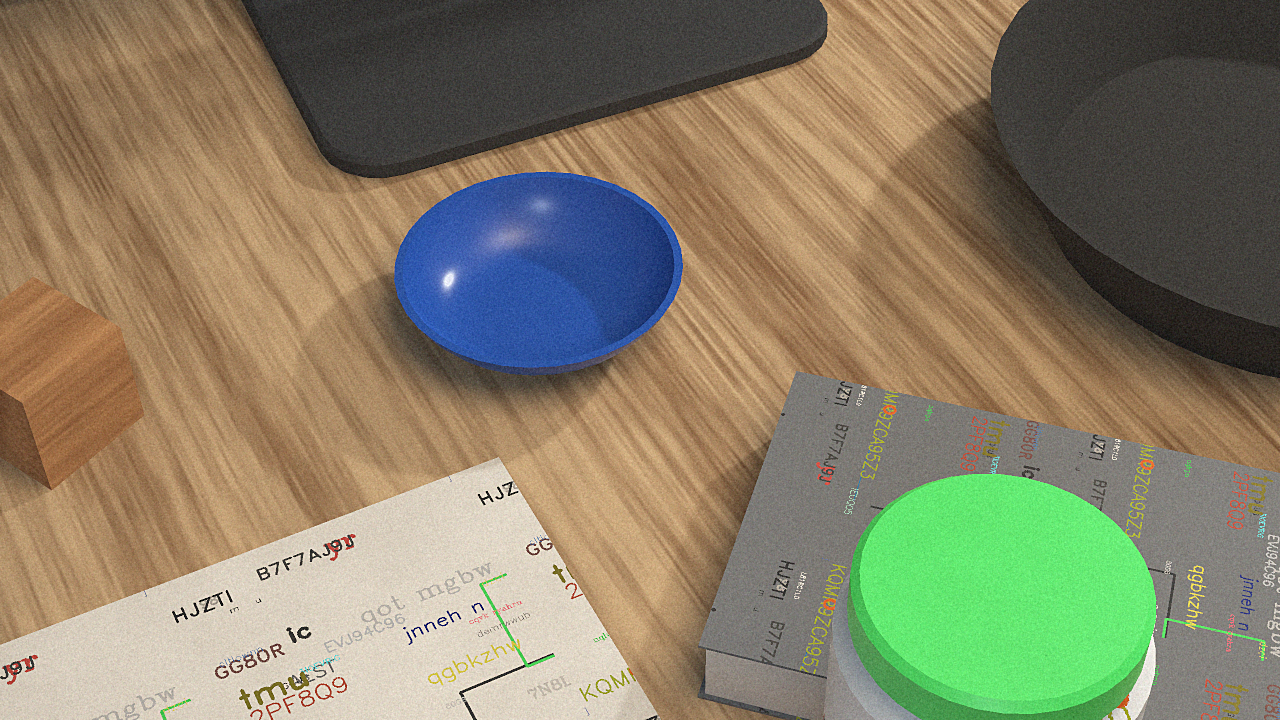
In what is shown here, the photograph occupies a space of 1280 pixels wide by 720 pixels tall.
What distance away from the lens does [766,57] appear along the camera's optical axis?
2.662 feet

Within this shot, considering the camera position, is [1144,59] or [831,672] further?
[1144,59]

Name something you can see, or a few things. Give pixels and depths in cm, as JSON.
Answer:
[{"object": "bowl", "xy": [538, 272], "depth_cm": 72.9}]

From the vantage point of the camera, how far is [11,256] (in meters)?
0.74

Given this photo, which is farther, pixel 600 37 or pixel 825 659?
pixel 600 37

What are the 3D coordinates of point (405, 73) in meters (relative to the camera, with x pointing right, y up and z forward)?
(-0.094, 0.115, 0.804)

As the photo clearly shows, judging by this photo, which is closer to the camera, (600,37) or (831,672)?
(831,672)

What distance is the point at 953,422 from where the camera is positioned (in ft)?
2.11

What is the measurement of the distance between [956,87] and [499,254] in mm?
208

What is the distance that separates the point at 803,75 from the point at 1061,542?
398 mm

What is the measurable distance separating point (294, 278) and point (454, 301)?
6.4 centimetres

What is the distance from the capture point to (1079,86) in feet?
2.60

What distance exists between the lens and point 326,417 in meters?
0.68

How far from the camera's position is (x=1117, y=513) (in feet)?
2.02

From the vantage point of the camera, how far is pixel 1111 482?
625mm

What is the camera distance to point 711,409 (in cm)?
68.5

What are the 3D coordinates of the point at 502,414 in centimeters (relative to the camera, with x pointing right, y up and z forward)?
(-4.7, -1.9, 68.5)

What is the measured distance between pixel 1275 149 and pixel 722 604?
0.33m
